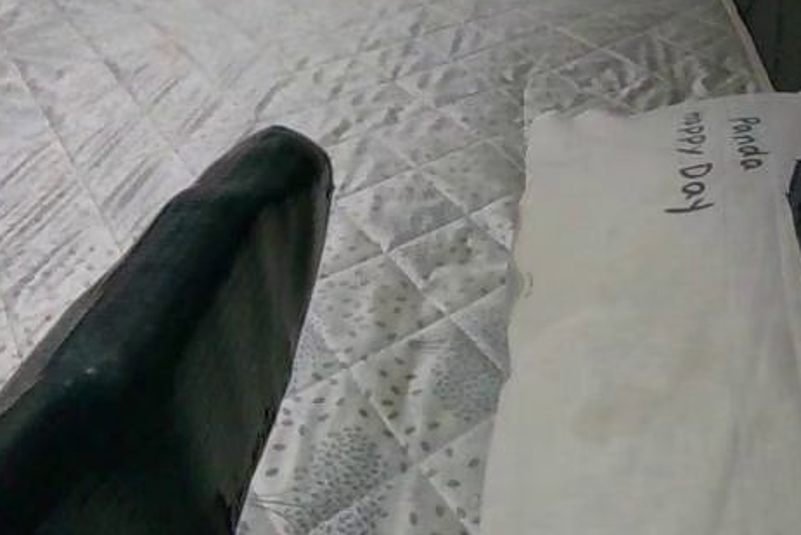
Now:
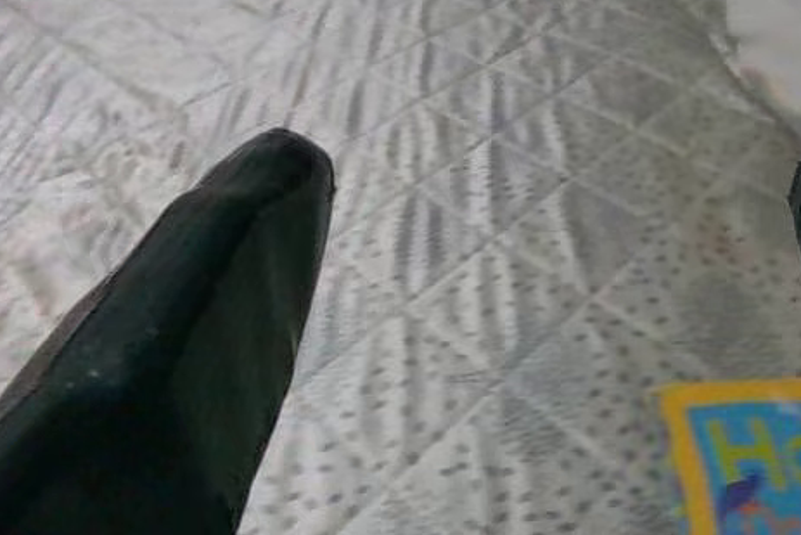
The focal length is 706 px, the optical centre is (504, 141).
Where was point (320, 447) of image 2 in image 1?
out of view
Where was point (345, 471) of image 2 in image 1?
out of view
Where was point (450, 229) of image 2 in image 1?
hidden
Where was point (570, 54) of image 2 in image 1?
[373, 160]
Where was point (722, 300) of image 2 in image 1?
[352, 461]
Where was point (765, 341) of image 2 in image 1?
[366, 519]
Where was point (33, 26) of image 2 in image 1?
out of view
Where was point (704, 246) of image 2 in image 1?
[373, 395]
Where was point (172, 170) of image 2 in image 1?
out of view
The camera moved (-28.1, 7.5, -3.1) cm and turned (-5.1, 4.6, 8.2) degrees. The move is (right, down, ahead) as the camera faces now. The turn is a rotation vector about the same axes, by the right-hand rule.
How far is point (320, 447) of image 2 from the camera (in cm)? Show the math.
In image 1: out of view, so can't triangulate
Depth by eye ≈ 45.9 cm
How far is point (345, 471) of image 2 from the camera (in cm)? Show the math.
In image 1: out of view, so can't triangulate
Depth by eye ≈ 44.6 cm
